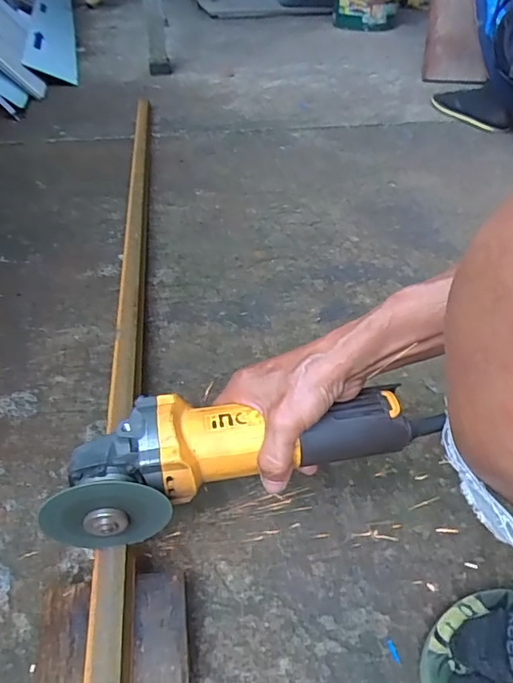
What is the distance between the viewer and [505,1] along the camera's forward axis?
42.91 inches

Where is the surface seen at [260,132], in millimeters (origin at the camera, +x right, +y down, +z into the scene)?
(10, -490, 1180)

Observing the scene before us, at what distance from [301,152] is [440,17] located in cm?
86.5

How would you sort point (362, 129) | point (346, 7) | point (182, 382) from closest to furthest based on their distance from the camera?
point (182, 382) → point (362, 129) → point (346, 7)

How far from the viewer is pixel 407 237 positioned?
0.842 metres

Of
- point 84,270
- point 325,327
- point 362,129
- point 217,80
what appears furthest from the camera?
point 217,80

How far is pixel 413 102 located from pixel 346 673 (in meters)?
1.409

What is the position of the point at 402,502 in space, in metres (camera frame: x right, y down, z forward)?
(0.139, 0.154, 0.481)

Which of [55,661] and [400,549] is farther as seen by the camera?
[400,549]

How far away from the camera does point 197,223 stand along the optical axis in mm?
855

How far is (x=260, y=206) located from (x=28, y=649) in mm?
737

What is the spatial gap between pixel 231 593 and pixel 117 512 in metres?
0.135

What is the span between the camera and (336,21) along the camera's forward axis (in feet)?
7.532

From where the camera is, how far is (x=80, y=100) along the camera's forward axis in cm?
135.7

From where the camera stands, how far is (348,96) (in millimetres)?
1407

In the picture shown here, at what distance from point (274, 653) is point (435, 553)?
0.164 metres

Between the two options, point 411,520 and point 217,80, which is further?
point 217,80

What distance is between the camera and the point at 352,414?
1.295ft

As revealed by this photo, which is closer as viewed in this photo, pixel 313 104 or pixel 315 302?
pixel 315 302

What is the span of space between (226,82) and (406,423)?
138.4 cm

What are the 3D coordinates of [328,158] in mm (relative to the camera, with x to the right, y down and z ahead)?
(156, -397, 1090)

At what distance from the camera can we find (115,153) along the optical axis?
106.6 cm

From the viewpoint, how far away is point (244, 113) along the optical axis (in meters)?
1.298
